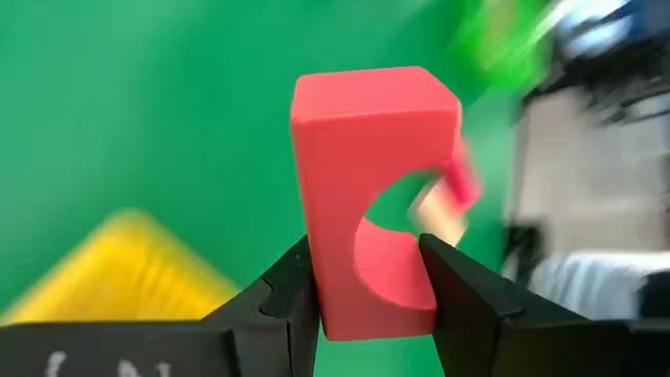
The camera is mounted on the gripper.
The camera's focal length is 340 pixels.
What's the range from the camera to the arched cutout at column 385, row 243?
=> approximately 9.7 cm
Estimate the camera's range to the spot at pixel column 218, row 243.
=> approximately 20.5 cm
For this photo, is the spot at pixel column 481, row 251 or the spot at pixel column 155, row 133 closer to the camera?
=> the spot at pixel column 155, row 133
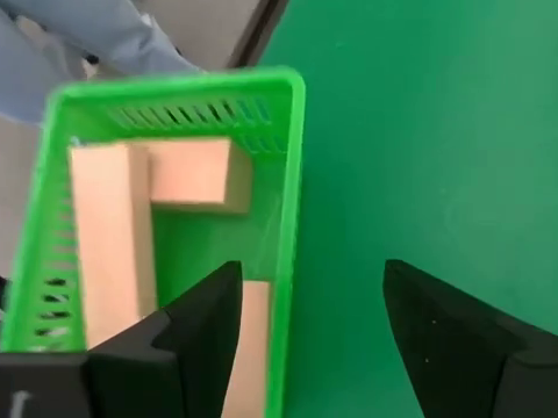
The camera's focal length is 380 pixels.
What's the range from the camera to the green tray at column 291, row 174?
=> approximately 14.1 cm
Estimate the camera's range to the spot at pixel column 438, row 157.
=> approximately 17.8 cm
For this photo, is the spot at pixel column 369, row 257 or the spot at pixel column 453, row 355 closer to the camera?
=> the spot at pixel column 453, row 355
